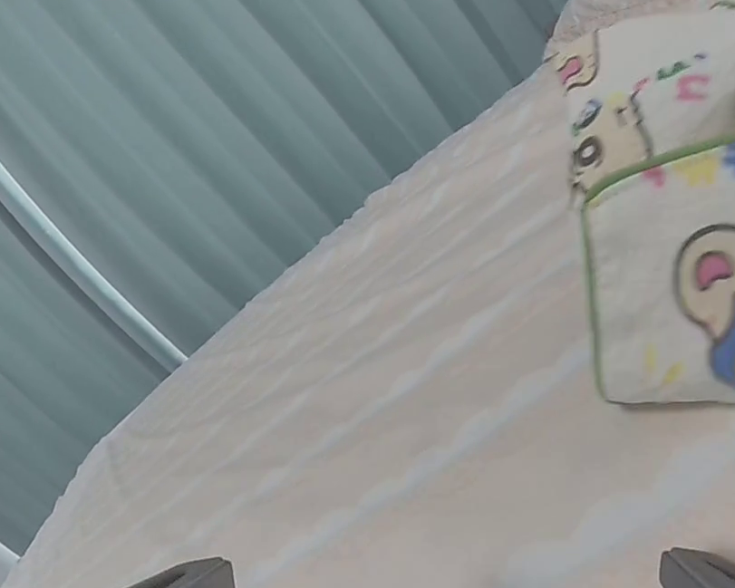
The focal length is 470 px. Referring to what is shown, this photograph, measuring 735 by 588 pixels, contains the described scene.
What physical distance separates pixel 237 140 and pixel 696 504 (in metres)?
1.31

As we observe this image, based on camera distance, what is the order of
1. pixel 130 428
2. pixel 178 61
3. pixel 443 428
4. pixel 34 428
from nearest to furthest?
pixel 443 428 < pixel 130 428 < pixel 178 61 < pixel 34 428

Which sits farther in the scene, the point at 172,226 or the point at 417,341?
the point at 172,226

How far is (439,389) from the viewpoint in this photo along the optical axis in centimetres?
24.1

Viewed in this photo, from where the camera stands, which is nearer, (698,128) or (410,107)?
(698,128)

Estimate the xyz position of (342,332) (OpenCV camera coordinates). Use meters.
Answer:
(-0.023, 0.034, 0.423)

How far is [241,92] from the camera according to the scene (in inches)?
47.11

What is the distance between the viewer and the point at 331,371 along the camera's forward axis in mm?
366

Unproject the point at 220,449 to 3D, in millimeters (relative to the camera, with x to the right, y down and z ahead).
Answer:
(-138, 141, 416)

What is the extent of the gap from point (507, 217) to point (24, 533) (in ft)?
8.05

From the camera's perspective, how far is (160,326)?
142.2 cm

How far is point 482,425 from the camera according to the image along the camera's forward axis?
0.19 metres

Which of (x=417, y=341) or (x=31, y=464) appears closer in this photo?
(x=417, y=341)

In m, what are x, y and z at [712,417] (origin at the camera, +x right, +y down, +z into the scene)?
(0.103, 0.036, 0.114)

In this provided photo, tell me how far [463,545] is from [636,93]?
0.16 m

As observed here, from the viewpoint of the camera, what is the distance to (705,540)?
9.0cm

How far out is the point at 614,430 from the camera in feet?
0.46

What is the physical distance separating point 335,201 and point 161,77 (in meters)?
0.58

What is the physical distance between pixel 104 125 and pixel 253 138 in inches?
16.90

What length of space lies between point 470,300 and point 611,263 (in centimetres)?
18.1

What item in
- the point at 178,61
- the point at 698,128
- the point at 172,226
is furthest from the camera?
the point at 172,226

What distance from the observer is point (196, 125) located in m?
1.22

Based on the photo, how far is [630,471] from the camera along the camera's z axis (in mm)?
124
